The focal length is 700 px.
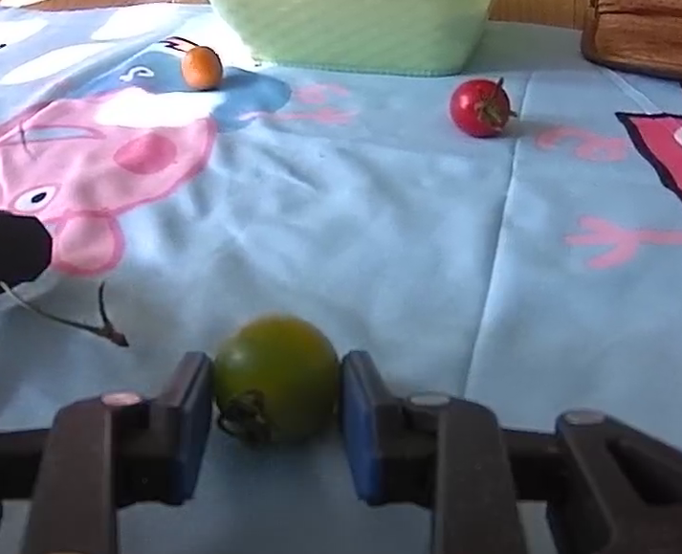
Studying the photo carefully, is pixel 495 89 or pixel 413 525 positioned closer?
pixel 413 525

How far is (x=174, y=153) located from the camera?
0.954 feet

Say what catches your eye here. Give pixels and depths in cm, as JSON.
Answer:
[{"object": "green tomato", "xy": [277, 379], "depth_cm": 14.0}, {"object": "loose twig", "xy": [78, 320], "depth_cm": 20.0}]

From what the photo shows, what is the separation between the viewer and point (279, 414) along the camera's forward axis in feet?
0.46

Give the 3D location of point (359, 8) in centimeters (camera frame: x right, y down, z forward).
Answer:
(1.1, -13.6, 34.4)

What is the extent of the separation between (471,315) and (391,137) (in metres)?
0.12

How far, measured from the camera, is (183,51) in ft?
1.32

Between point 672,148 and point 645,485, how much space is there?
0.24 metres

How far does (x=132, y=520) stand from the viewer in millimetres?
144

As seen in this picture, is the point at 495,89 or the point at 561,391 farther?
the point at 495,89

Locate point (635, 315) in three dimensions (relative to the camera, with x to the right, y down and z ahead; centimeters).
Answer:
(8.4, 1.2, 19.2)

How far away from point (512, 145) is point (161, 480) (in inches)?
8.97

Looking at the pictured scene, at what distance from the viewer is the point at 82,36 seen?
47.8cm

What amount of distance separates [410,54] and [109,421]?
1.022ft

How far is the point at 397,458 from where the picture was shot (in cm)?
9.9

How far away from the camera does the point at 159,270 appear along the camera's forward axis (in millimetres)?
221

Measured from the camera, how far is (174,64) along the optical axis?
15.14 inches

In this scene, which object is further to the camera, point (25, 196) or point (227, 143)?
point (227, 143)
